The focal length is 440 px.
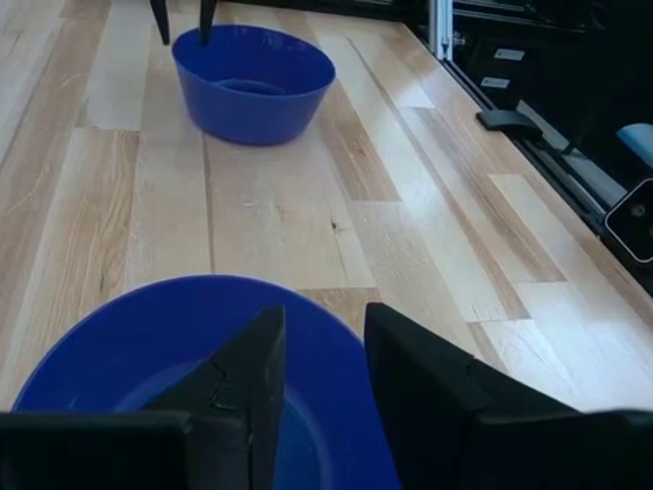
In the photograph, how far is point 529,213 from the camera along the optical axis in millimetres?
336

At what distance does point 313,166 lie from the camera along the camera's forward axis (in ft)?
1.047

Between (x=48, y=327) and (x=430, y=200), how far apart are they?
0.816 feet

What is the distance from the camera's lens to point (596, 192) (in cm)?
37.1

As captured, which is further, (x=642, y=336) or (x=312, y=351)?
(x=642, y=336)

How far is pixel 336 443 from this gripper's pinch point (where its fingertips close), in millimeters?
82

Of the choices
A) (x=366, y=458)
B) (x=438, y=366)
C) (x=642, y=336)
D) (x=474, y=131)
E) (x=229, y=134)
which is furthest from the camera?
(x=474, y=131)

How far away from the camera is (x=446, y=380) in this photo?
0.225ft

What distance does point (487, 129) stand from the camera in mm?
420

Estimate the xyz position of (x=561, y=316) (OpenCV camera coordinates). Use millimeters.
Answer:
(135, 41, 265)

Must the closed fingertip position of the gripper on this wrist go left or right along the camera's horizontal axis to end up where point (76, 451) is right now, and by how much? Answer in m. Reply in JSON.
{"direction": "left", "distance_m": 0.021}

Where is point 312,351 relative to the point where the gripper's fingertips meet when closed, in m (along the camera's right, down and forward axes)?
(-0.006, 0.022, 0.064)

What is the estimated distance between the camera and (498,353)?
0.771 ft

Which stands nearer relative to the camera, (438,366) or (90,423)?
(90,423)

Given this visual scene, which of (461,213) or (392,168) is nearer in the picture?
(461,213)

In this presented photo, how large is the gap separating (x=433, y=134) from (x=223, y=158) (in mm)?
190

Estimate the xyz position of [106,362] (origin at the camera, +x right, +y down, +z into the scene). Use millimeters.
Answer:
(-78, 42, 149)

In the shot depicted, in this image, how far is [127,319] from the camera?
6.03 inches

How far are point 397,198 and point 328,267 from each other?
9.2 centimetres

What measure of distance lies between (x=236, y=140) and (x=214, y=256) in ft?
0.367

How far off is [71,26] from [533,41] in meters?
0.603

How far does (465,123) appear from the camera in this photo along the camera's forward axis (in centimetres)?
42.1

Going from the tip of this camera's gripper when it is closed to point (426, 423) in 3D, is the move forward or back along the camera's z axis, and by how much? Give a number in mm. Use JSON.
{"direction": "back", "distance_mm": 36}

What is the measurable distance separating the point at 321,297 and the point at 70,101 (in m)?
0.246

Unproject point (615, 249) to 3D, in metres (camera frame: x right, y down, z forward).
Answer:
(0.197, 0.003, 0.317)

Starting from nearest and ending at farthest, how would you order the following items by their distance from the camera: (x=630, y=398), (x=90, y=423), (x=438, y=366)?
(x=90, y=423), (x=438, y=366), (x=630, y=398)

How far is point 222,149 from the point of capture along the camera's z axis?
1.023ft
